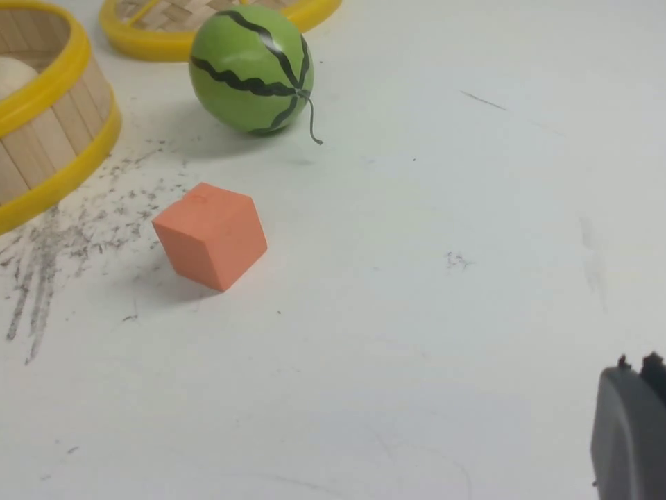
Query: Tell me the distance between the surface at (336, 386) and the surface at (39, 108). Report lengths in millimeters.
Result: About 243 millimeters, straight-line.
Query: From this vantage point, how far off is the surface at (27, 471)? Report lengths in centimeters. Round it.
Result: It's 27 centimeters away.
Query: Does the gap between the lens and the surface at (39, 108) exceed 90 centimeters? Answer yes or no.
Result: No
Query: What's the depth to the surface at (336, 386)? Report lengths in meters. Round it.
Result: Maybe 0.27 meters.
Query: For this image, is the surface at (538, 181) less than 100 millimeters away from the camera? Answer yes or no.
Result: No
